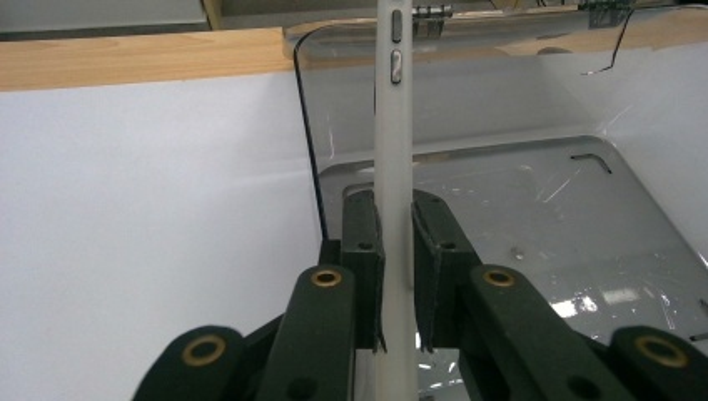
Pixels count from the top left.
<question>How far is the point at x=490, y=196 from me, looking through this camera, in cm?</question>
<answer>23.4</answer>
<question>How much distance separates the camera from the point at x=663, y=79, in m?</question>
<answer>0.314</answer>
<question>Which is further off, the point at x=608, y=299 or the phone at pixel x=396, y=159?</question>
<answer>point at x=608, y=299</answer>
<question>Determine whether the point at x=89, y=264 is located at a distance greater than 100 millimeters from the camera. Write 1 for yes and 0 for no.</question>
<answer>1</answer>
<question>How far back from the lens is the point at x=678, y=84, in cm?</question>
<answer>31.2</answer>
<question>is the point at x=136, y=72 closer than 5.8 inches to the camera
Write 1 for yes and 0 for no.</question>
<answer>0</answer>
